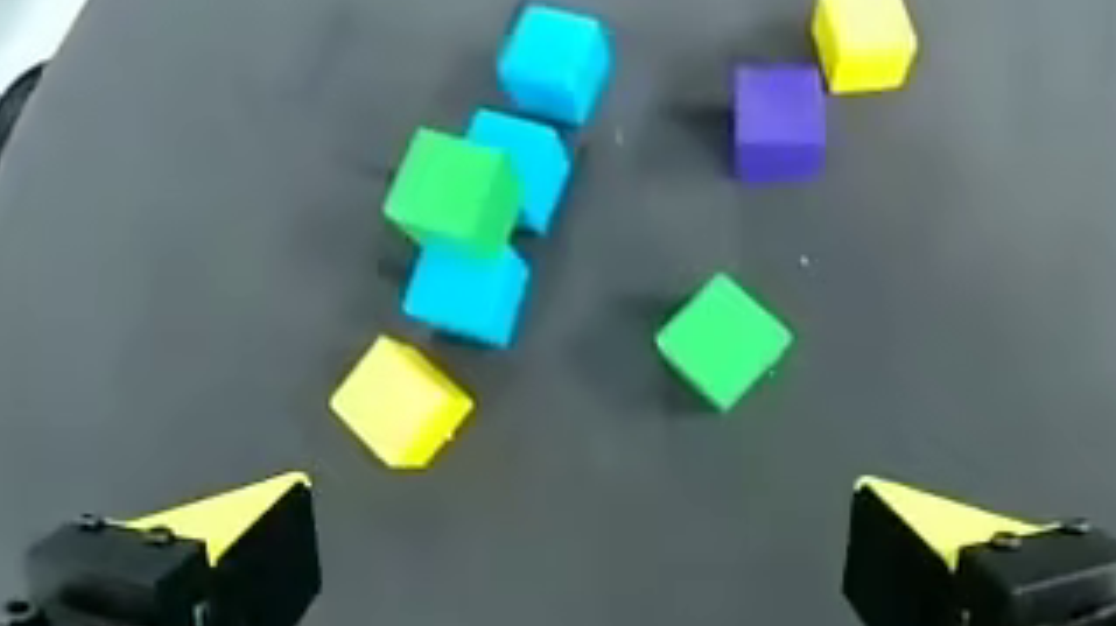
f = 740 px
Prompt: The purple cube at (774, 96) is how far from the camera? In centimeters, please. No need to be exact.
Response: I'd estimate 24 centimeters.

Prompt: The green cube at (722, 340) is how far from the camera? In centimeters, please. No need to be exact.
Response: I'd estimate 21 centimeters.

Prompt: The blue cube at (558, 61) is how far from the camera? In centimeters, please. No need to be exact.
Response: I'd estimate 26 centimeters.

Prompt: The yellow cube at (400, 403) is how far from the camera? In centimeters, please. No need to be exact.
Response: I'd estimate 23 centimeters.

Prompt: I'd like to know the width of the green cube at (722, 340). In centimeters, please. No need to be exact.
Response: 3 centimeters, roughly.

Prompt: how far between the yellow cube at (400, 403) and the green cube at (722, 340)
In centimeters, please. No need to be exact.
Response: 10 centimeters

